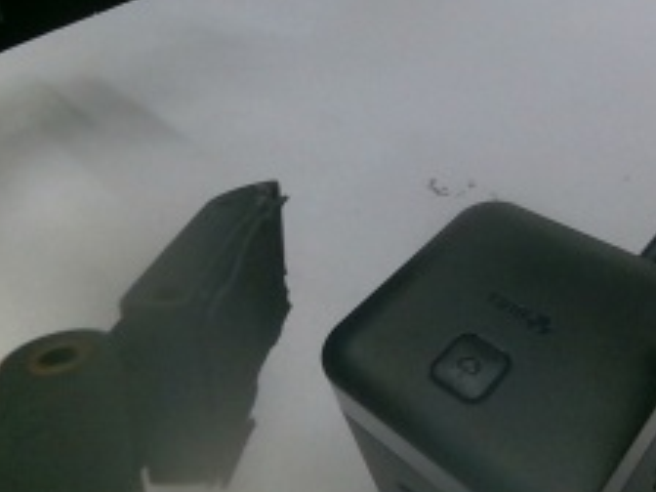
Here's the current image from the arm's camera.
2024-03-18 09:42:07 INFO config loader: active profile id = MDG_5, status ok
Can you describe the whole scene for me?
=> A dark, boxy device with rounded corners and a square button on top sits on a pale surface. To the left is a dark gripper finger with a ragged edge and a round hole near its base. The picture is dim and somewhat blurry.
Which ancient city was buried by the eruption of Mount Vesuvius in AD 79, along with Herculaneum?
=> Pompeii was buried by that eruption.
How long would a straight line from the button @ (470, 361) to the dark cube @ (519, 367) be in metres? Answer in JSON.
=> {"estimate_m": 0.009}
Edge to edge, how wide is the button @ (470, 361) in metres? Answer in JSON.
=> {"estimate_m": 0.010}
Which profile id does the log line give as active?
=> The active profile id is MDG_5.
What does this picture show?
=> It shows a dark gripper finger beside a dark, box-shaped device with a button on its top, seen against a pale surface.
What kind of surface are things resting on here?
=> They are on a plain, pale surface with a few small dark marks.
